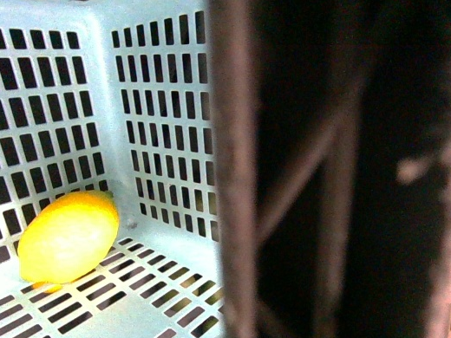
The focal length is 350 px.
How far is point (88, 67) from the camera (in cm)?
28.9
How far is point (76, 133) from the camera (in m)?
0.30
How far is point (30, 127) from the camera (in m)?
0.27
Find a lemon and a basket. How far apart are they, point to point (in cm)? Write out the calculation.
Lemon: at (70, 237), depth ≈ 27.2 cm
Basket: at (94, 90), depth ≈ 29.8 cm
Difference across the image ≈ 12.5 cm
Depth difference = 29.8 − 27.2 = 2.6 cm
Straight-line distance = √(difference across the image² + depth difference²) = √(12.5² + 2.6²) = 12.8 cm
